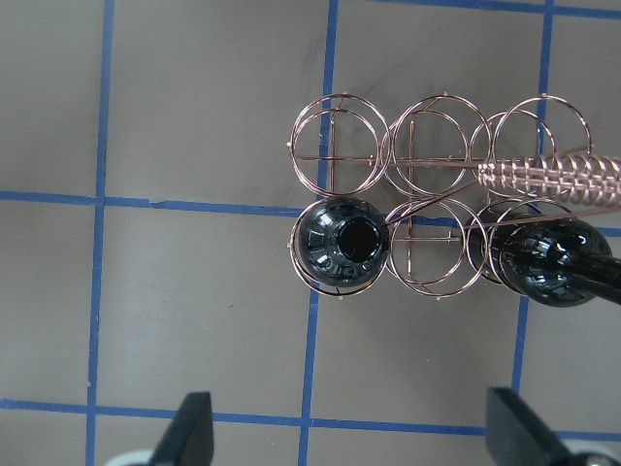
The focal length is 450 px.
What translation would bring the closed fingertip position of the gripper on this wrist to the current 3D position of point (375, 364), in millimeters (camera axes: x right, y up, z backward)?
(56, -93, -350)

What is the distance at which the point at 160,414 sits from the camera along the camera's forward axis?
1.673 feet

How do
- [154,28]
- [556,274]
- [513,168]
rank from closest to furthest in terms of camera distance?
1. [513,168]
2. [556,274]
3. [154,28]

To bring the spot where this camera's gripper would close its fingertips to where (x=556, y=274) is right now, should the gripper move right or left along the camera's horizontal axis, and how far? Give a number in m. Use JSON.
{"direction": "right", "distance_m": 0.165}

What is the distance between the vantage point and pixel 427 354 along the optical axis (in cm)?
51.0

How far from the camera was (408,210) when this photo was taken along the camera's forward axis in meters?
0.47

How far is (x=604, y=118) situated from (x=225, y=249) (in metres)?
0.45

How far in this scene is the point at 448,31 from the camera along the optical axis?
489mm

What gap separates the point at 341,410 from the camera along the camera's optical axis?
512mm

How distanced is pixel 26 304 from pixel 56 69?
10.33 inches

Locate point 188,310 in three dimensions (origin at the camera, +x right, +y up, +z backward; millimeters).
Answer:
(-143, -90, -504)

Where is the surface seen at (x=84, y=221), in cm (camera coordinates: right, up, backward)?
(-25.7, 0.9, -49.6)

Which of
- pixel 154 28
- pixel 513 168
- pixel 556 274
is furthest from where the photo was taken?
pixel 154 28

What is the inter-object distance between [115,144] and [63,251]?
0.13 meters

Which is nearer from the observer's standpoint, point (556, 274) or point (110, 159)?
point (556, 274)

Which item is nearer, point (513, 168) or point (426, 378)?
point (513, 168)

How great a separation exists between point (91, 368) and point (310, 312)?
0.26 m

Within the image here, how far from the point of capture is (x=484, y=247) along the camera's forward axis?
0.42 m

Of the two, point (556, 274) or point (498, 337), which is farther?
point (498, 337)

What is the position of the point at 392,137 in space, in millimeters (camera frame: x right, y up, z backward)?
(66, 80, -387)

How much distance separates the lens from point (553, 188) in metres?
0.18

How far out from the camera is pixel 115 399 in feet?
1.67

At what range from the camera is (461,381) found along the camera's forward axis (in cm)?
51.2

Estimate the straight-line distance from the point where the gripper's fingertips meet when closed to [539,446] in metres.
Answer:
0.07

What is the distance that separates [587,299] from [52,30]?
1.889ft

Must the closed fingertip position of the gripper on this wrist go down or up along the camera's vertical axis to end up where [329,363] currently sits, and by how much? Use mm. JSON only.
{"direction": "down", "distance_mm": 92}

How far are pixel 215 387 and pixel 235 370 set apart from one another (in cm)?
3.0
